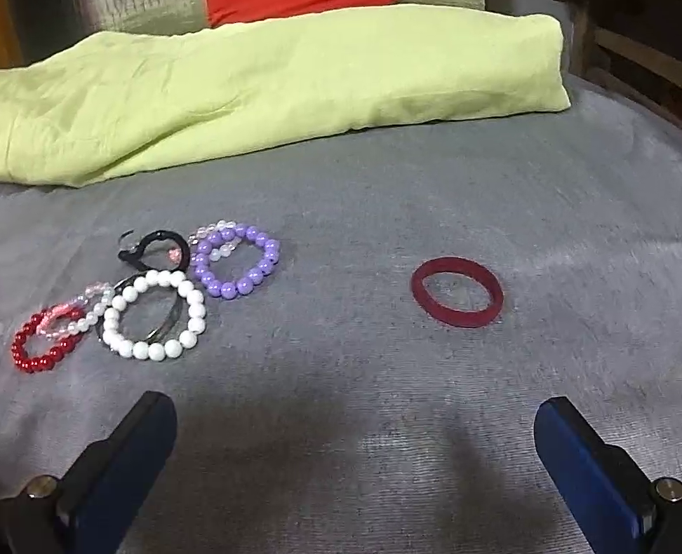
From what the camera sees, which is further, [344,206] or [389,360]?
[344,206]

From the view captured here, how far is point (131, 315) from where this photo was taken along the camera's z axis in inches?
9.77

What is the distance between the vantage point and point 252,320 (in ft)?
0.759

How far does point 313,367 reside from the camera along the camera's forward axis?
0.669 feet

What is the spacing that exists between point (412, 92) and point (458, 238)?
18.0 cm

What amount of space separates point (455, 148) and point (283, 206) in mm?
158

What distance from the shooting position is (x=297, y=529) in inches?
5.66

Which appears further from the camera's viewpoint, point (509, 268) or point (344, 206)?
point (344, 206)

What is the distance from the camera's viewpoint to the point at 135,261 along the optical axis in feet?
0.898

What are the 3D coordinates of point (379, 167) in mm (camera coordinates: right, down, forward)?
(31, -88, 340)

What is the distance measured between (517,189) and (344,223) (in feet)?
0.433

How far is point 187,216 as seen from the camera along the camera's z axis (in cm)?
32.7

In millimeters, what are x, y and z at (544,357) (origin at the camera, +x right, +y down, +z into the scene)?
(97, 39, 189)

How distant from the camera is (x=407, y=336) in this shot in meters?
0.211

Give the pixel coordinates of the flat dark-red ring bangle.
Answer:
(457,292)

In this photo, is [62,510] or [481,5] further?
[481,5]

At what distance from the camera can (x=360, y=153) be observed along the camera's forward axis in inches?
14.23

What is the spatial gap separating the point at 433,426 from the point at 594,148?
1.022 ft
